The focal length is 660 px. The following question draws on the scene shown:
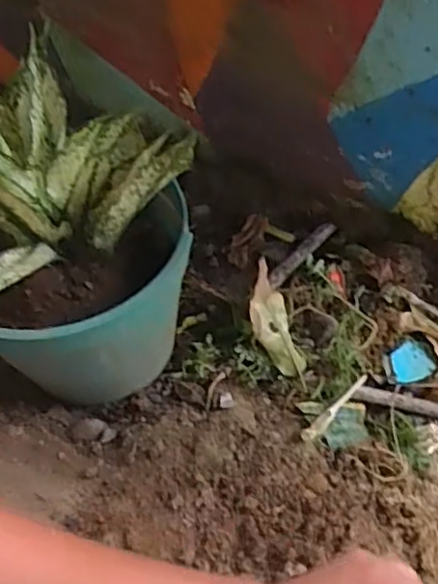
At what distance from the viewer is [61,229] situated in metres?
0.55

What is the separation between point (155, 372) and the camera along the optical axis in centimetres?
66.2

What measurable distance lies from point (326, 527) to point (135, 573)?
26.8 centimetres

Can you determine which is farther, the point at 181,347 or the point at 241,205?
the point at 241,205

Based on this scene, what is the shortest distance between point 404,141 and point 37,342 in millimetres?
413

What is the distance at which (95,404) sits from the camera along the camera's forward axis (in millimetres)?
674

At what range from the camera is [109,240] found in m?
0.58

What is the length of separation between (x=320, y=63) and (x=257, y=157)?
140 millimetres

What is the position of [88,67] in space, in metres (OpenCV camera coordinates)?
(-0.144, -0.250, 0.818)

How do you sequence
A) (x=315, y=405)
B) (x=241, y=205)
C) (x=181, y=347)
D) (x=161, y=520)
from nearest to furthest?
(x=161, y=520), (x=315, y=405), (x=181, y=347), (x=241, y=205)

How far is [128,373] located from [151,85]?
341 millimetres

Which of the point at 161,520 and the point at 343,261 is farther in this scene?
the point at 343,261

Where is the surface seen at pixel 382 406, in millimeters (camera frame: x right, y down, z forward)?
(175, 123, 675)

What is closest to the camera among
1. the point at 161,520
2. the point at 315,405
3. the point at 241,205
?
the point at 161,520

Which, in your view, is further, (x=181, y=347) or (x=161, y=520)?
(x=181, y=347)

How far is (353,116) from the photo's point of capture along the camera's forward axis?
2.253 feet

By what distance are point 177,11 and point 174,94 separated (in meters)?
0.09

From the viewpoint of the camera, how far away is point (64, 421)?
657 millimetres

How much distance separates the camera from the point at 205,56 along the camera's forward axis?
0.73m

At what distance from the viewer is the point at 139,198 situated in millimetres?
544

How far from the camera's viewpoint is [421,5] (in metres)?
0.58

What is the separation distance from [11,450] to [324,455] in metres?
0.30

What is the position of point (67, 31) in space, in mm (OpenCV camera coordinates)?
(-160, -277, 789)
